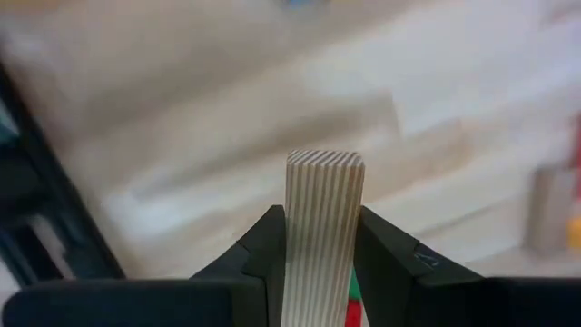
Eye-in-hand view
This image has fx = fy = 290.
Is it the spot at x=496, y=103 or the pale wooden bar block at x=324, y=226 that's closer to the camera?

pale wooden bar block at x=324, y=226

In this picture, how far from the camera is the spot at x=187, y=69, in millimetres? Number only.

243

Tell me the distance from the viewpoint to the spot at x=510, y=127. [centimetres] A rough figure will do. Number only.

26

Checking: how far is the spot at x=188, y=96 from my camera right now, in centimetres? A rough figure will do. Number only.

25

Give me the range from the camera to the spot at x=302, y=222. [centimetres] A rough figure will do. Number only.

10

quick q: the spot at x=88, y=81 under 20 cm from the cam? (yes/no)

No

